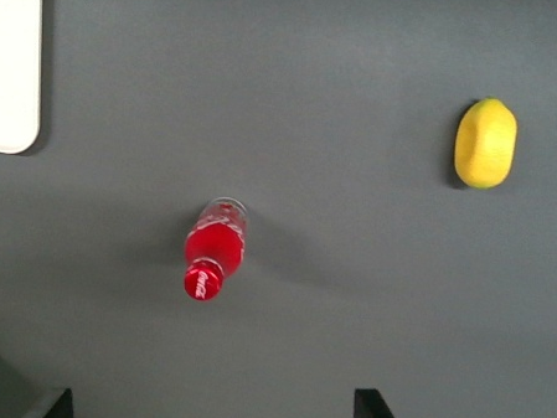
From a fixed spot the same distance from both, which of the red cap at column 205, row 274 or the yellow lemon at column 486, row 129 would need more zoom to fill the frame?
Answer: the red cap
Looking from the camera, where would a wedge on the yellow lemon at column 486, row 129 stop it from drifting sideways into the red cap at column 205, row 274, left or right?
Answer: left
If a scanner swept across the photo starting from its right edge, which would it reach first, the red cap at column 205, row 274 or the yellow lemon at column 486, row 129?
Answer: the yellow lemon
